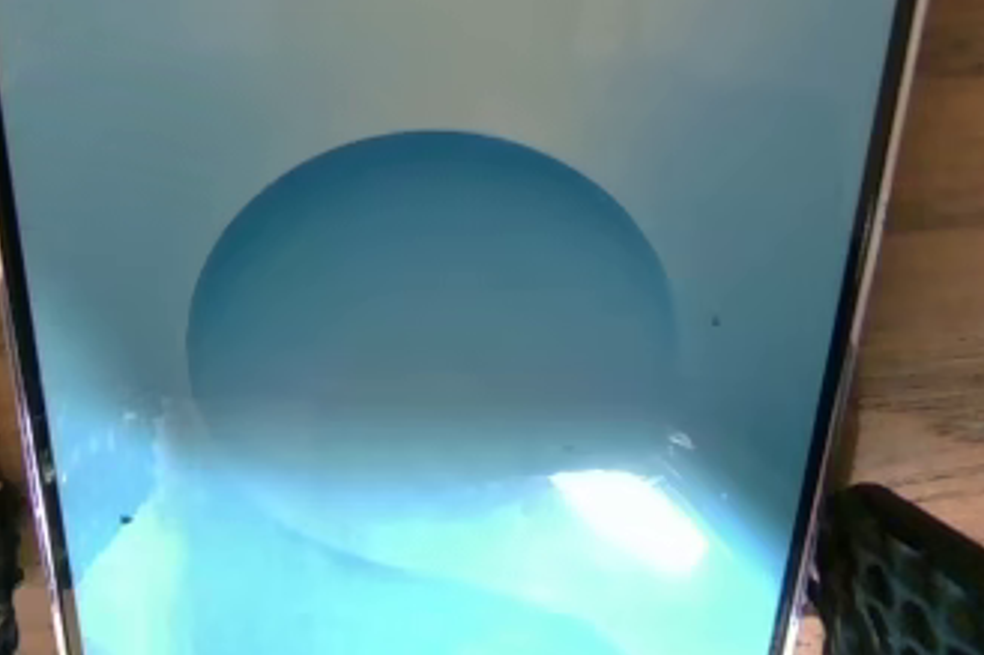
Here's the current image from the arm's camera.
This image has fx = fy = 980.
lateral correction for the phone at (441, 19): 0.003 m to the right
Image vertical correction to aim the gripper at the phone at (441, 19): up
